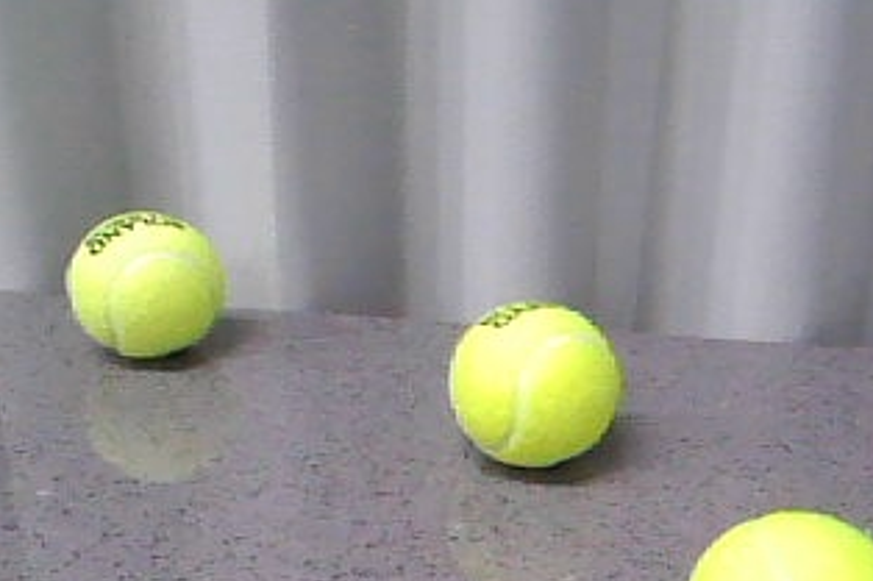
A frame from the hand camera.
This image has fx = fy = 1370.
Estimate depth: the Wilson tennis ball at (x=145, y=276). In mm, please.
Roughly 603 millimetres.

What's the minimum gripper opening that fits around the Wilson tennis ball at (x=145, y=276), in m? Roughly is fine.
About 0.07 metres.

